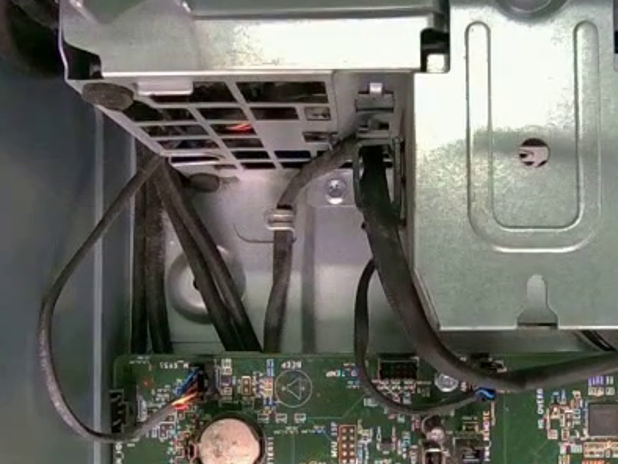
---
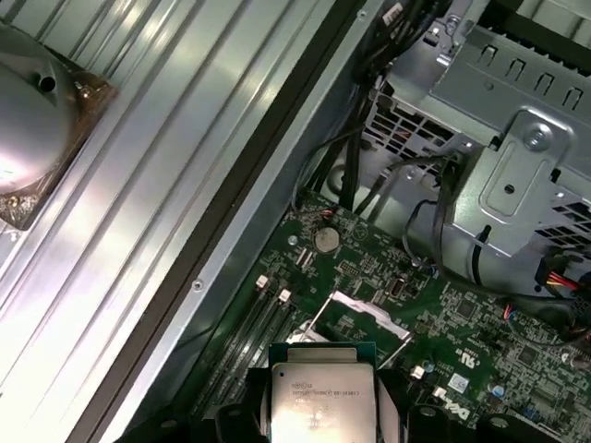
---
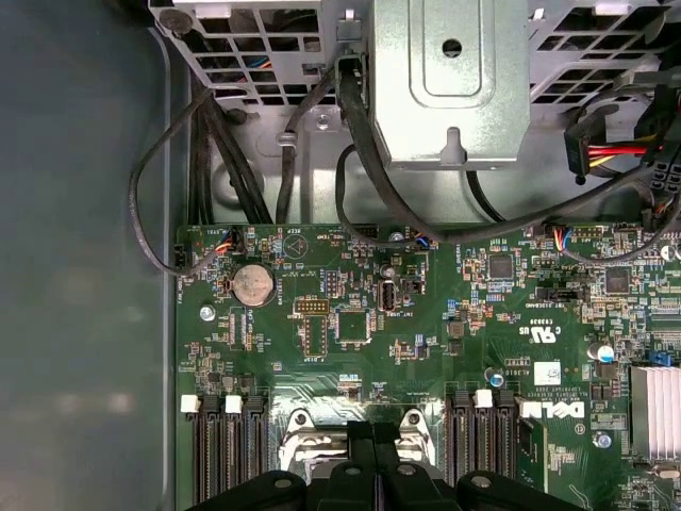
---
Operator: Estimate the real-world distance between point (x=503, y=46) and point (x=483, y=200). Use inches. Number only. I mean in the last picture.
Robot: 3.6
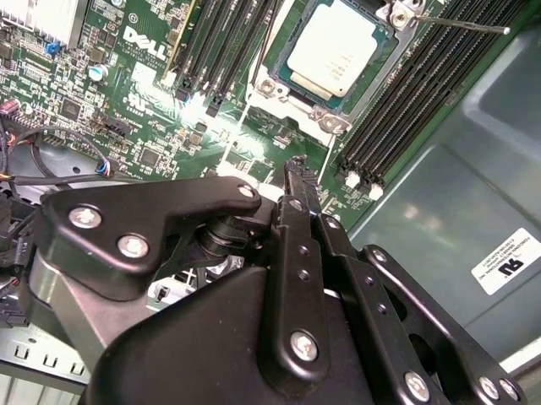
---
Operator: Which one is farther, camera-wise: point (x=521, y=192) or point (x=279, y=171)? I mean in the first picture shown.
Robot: point (x=279, y=171)
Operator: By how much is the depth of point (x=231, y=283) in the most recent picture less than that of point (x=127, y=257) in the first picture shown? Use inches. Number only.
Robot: 5.5
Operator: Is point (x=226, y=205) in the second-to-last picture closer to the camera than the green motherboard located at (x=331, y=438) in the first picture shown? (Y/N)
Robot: N
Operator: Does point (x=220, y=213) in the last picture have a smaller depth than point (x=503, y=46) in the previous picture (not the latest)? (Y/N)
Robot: Y
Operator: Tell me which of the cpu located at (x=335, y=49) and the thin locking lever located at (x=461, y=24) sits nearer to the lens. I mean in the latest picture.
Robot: thin locking lever
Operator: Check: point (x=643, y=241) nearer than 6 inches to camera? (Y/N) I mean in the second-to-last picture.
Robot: N
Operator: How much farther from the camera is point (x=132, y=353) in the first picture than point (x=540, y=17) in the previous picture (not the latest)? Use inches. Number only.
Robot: 2.9
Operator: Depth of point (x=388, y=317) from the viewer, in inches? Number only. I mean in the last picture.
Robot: 3.4
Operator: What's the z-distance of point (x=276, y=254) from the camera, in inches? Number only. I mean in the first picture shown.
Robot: 8.7
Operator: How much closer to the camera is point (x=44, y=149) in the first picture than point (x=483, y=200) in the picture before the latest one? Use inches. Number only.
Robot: 1.3
